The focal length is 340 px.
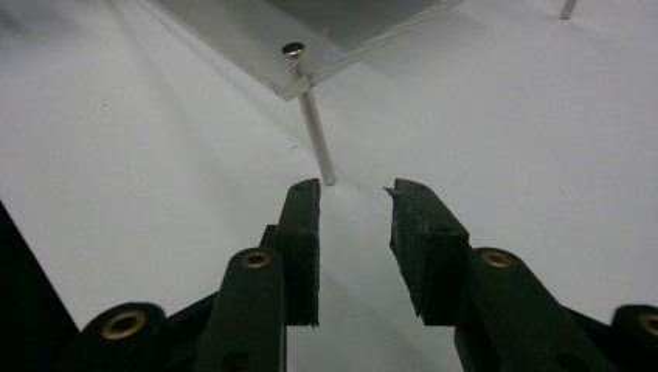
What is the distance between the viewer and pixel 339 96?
0.652 ft

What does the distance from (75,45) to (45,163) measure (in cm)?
10.9

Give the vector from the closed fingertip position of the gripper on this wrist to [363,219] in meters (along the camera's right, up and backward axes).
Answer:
(0.007, -0.009, -0.041)

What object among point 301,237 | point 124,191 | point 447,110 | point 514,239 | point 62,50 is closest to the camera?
point 301,237

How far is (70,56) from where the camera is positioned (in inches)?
9.07

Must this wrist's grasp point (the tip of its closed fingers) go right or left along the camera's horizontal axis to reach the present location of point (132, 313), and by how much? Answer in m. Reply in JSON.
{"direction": "left", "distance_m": 0.042}

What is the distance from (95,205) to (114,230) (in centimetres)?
2.0

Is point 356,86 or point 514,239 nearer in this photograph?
point 514,239

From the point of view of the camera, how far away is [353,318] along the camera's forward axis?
130 millimetres

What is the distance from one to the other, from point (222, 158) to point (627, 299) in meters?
0.19

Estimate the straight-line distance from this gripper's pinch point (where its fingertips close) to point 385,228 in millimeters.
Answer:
43

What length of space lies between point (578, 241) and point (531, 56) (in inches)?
5.05

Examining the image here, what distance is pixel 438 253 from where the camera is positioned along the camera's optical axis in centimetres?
7.0

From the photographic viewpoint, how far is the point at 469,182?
0.16 m

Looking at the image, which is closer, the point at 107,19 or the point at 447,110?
the point at 447,110

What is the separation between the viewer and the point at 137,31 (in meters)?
0.24

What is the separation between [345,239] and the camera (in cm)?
14.8

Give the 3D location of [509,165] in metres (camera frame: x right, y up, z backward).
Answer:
(0.090, 0.010, -0.167)

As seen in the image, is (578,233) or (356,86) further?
(356,86)

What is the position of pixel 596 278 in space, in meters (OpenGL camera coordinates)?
(0.108, -0.037, -0.135)

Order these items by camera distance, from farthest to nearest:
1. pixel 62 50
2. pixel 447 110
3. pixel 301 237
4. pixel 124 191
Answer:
pixel 62 50 → pixel 447 110 → pixel 124 191 → pixel 301 237

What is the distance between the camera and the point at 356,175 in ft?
0.55

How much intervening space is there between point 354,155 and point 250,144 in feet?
0.18

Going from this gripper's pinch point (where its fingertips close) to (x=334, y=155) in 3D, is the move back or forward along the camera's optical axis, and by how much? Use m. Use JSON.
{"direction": "forward", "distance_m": 0.062}

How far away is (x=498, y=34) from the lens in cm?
22.6

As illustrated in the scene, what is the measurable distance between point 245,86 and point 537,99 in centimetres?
17.1

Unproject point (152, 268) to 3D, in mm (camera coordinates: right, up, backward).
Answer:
(-75, -36, -144)
